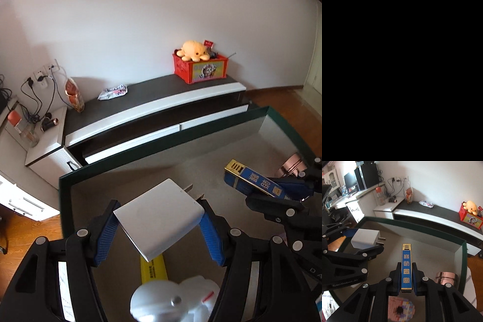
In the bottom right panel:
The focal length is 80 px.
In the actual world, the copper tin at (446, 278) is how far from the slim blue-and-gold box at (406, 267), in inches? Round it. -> That's roughly 3in.
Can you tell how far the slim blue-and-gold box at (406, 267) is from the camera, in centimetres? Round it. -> 10cm from the camera.
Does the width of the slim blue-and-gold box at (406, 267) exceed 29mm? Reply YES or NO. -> NO
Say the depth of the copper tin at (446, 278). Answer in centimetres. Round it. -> It's 11cm away.
